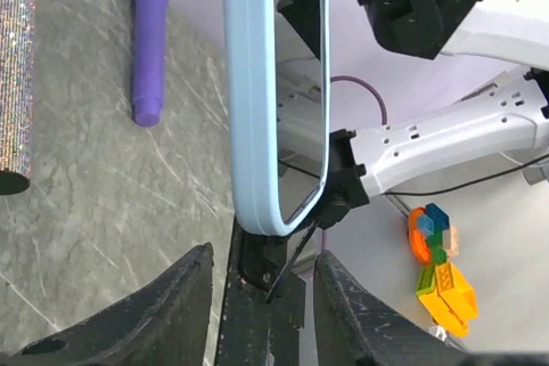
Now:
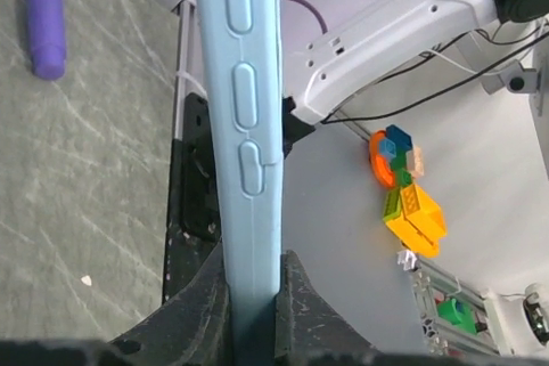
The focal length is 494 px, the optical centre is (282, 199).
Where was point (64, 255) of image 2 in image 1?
[141, 283]
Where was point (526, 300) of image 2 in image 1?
out of view
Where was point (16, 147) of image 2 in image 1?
[113, 181]
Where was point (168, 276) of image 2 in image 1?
[224, 317]
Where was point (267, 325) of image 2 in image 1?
moved
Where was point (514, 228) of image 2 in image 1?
[540, 321]
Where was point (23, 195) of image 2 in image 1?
[114, 224]
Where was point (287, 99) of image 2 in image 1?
[358, 164]
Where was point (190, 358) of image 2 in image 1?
on the gripper
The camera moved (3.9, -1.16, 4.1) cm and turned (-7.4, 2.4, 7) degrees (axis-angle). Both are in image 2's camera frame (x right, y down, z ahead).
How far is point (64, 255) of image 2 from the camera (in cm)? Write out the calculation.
Same point in image 1: (141, 283)
Lens distortion: small
With the camera's turn undone = (141, 283) rotated by (7.4, -2.4, -7) degrees = (128, 237)
Shift in x = 128 - 64 = 64 px
Pixels from centre = 128 - 282 = -154 px
Depth = (focal length · move right - pixels from centre · move ahead) / shift = (494 · 3.9 - (-154) · 4.1) / 64 = (1926.6 - (-631.4)) / 64 = 2558 / 64 = 40.0 cm
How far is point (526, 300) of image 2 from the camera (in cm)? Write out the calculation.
Same point in image 1: out of view, so can't triangulate
Depth by eye ≈ 100.9 cm
